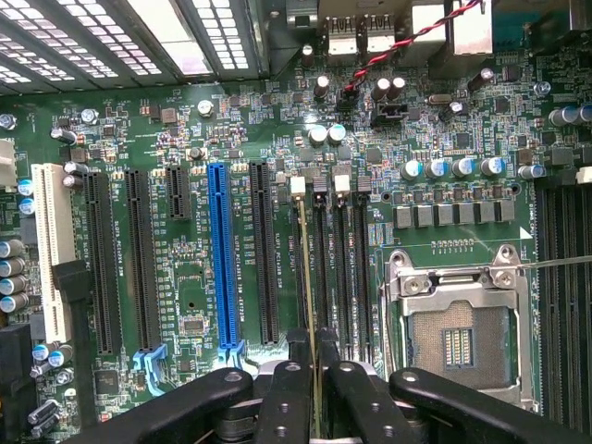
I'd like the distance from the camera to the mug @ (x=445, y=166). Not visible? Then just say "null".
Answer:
null
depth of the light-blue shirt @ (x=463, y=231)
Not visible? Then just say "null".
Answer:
null
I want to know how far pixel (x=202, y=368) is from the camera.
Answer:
roughly 18.9cm
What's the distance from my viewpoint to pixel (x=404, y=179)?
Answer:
roughly 18.6cm
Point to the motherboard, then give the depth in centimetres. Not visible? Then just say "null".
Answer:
(x=185, y=139), 18.5cm
